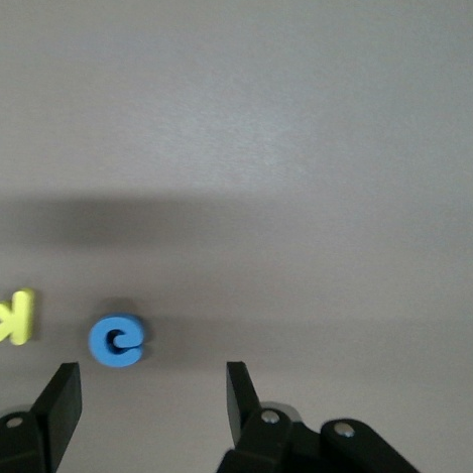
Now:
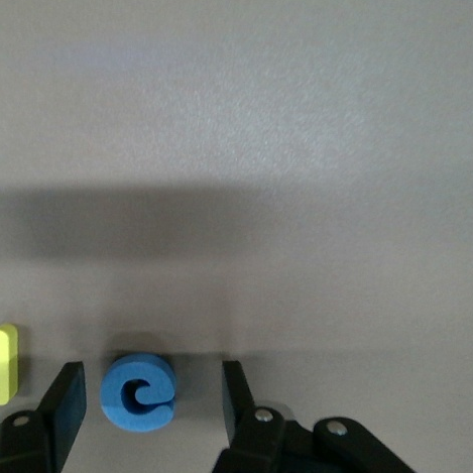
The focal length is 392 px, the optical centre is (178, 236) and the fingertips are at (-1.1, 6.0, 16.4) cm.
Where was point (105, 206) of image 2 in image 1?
[105, 209]
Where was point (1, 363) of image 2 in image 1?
[22, 315]
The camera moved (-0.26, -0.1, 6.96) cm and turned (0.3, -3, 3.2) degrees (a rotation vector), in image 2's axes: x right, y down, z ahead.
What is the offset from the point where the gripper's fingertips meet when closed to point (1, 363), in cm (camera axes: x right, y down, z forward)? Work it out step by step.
Same point in image 1: (22, 315)
Lens distortion: small
Without the rotation = (22, 315) rotated by (-0.3, 3, -3.2) degrees = (50, 324)
Parallax in x = 50 - 1 = 49 px
Pixels from centre = 50 - 178 = -128 px
Depth = (focal length × move right - pixels from centre × move ahead) / parallax = (392 × (-0.26) - (-128) × 6.96) / 49 = (-101.92 - (-890.88)) / 49 = 788.96 / 49 = 16.1 cm
Right of the camera ≈ -7.4 cm
Down from the camera ≈ 5.3 cm
Offset = (right, down, depth) - fingertips = (-7.4, 5.3, 16.1) - (-1.1, 6.0, 16.4) = (-6.3, -0.7, -0.3) cm
Between the fingers? no
